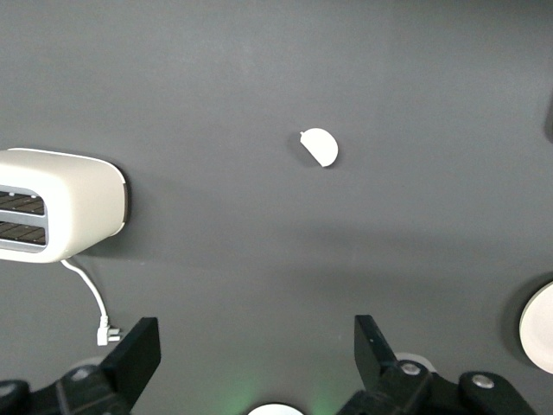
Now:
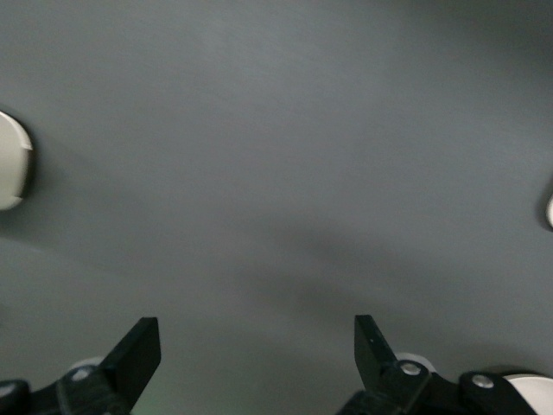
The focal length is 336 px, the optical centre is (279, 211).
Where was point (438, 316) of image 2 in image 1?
[482, 241]
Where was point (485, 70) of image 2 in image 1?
[469, 27]
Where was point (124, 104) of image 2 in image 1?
[189, 129]
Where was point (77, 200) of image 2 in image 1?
[166, 214]
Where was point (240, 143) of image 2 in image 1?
[285, 137]
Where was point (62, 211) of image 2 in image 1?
[157, 226]
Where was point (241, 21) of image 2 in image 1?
[265, 42]
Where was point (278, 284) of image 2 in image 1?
[340, 245]
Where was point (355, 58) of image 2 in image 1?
[361, 46]
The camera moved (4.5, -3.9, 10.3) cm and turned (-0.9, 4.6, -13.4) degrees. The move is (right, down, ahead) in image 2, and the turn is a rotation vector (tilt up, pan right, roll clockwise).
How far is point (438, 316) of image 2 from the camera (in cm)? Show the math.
Same point in image 1: (482, 241)
Lens distortion: small
Corrected for the turn = (482, 241) rotated by (0.9, -4.6, 13.4) degrees = (436, 276)
Shift in y = 276 − 316 = -40 px
Pixels from centre = 276 − 211 = 65 px
Depth = (focal length × move down − pixels from centre × move ahead) / shift = (336 × (-3.9) − 65 × 10.3) / (-40) = (-1310.4 − 669.5) / (-40) = -1979.9 / (-40) = 49.5 cm
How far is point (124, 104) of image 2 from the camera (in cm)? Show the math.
Same point in image 1: (189, 129)
Lens distortion: small
Corrected for the turn = (189, 129) rotated by (0.9, -4.6, 13.4) degrees = (182, 99)
Shift in x = 182 − 124 = 58 px
Pixels from centre = 182 − 279 = -97 px
Depth = (focal length × move right − pixels from centre × move ahead) / shift = (336 × 4.5 − (-97) × 10.3) / 58 = (1512 − (-999.1)) / 58 = 2511.1 / 58 = 43.3 cm
